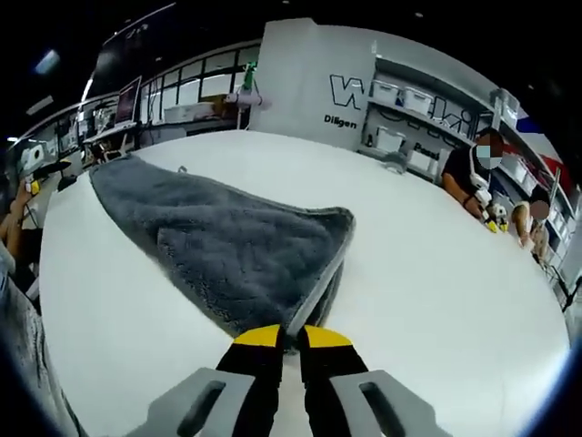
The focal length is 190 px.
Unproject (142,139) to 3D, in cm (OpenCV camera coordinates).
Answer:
(-235.5, -147.2, 203.3)

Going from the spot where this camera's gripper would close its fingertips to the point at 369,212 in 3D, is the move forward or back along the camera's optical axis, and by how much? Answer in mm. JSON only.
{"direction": "forward", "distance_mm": 177}

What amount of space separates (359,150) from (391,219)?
196.1 cm

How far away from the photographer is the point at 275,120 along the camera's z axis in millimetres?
2349

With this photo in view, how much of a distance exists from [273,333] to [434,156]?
2659 millimetres

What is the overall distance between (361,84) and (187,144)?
234.0 centimetres

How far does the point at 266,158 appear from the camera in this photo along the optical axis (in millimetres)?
495

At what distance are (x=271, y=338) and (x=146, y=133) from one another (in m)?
3.274

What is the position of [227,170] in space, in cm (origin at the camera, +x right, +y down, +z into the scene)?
(-14.1, -13.7, 38.5)

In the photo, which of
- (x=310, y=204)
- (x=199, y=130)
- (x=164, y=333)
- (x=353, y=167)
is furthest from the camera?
(x=199, y=130)

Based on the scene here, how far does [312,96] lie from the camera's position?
2093mm

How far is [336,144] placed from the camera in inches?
90.60

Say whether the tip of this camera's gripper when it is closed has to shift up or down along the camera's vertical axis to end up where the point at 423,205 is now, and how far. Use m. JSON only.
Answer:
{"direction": "up", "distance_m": 0.129}

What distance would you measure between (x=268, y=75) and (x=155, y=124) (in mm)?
1814

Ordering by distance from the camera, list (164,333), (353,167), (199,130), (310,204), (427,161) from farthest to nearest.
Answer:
(199,130) → (427,161) → (353,167) → (310,204) → (164,333)

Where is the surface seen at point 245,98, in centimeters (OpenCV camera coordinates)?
(-59.0, -167.8, 189.7)

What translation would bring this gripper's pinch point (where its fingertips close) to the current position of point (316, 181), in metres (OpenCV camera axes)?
(0.038, -0.165, 0.263)

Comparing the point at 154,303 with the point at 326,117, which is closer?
the point at 154,303

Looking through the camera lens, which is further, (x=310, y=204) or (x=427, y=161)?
(x=427, y=161)

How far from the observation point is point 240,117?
225.4cm

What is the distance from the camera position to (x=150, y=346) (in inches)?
3.16

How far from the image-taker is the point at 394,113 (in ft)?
5.659

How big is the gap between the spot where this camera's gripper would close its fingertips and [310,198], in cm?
22.1

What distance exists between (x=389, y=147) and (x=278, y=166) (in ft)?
6.209

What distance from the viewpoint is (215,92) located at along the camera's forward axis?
309.7 cm

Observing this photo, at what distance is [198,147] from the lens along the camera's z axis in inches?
22.76

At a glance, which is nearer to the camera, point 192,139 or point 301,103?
point 192,139
